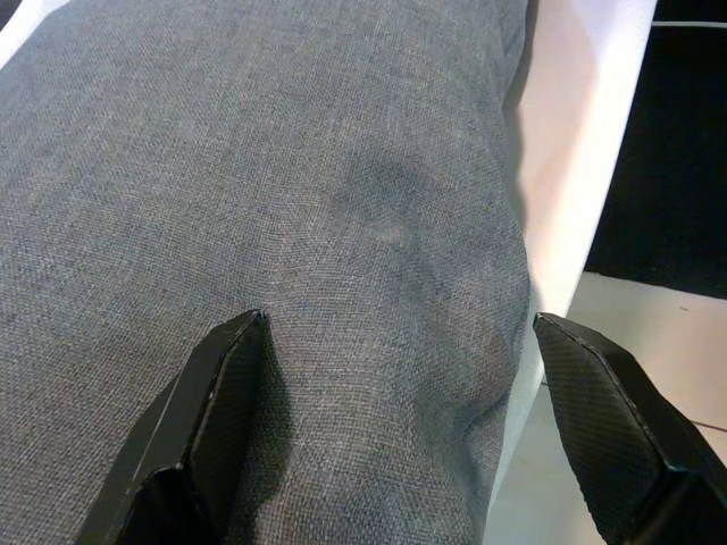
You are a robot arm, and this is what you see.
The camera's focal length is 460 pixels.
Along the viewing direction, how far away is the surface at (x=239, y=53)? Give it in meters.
Approx. 0.142 m
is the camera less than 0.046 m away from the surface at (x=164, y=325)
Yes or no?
No
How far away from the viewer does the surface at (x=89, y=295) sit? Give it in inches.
Approx. 4.2 in
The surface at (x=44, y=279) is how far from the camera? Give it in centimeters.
Approx. 10.7 cm
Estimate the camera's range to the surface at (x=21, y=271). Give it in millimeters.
Approx. 108 mm
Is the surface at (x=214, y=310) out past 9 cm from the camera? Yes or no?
Yes
